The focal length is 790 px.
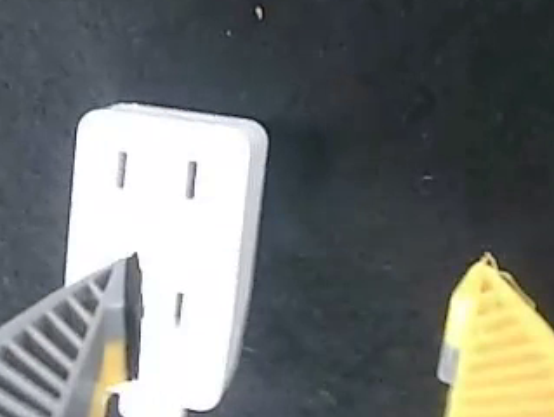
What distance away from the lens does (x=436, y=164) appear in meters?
0.147

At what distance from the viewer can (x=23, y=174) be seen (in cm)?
15.8

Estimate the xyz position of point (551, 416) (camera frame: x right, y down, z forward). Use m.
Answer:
(0.031, 0.024, 0.098)

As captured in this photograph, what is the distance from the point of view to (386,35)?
0.145m

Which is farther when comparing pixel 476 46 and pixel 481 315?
pixel 476 46

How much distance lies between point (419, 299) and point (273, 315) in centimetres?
2.7

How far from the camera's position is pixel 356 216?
0.151m

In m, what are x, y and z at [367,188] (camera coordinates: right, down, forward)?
(0.017, -0.004, 0.150)

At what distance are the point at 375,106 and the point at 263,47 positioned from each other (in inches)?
0.92

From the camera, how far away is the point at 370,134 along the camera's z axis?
0.485ft

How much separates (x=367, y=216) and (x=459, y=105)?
0.084ft

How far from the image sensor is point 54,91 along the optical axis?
0.154 meters

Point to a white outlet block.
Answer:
(171, 240)

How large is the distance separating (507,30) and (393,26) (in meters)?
0.019

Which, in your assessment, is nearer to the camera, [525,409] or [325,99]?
[525,409]

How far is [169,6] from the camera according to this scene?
0.486 ft

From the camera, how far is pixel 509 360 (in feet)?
0.356

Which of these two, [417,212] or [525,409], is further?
[417,212]
